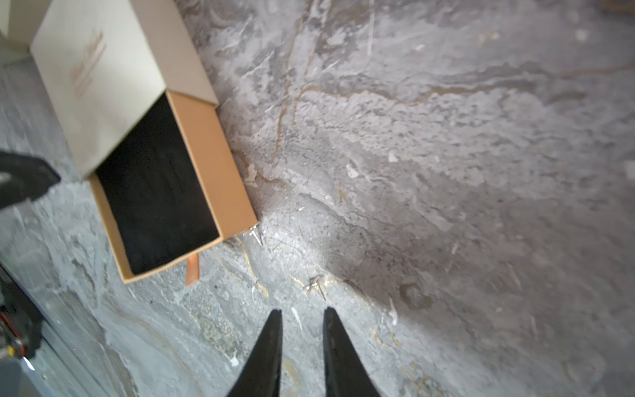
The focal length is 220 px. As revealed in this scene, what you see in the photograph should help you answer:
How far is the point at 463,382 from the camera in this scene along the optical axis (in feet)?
0.34

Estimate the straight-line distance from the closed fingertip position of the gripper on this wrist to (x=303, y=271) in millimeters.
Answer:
35

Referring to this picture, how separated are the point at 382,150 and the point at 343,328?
0.07 meters

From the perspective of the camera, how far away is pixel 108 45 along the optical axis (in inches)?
4.58

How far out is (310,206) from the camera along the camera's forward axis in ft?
0.40

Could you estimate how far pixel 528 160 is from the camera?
0.282 ft

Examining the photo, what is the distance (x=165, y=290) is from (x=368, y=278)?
6.31 inches

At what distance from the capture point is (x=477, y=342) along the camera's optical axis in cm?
10.0

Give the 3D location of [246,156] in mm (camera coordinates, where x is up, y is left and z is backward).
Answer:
(22, 35, -134)

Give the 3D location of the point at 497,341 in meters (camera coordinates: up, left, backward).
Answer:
(-0.059, -0.085, -0.097)

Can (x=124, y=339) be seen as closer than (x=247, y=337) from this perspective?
No

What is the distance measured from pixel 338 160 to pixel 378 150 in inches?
0.79

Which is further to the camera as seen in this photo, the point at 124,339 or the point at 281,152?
the point at 124,339

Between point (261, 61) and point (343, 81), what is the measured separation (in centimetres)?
4.9

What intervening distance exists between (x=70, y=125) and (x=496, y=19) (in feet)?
0.74

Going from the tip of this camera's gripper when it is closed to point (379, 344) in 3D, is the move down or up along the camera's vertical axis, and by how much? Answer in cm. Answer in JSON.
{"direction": "down", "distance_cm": 2.2}

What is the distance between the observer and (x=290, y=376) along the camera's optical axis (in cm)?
14.1

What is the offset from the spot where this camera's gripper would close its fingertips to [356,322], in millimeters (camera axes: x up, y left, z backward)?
(-14, -27, -25)

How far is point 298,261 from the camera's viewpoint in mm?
129

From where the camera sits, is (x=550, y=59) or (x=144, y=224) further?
(x=144, y=224)

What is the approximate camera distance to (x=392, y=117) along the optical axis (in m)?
0.10

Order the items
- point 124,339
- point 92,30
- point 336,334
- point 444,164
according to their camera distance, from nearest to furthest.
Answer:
point 336,334 < point 444,164 < point 92,30 < point 124,339

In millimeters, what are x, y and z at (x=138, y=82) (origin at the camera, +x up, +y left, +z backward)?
(53, 83, -111)

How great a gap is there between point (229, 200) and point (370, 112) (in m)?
0.08

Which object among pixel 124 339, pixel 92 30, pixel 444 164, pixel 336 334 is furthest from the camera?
pixel 124 339

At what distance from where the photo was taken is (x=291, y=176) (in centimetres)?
12.5

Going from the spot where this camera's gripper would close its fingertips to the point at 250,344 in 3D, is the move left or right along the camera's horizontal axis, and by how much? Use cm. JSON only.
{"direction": "left", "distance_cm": 3.7}
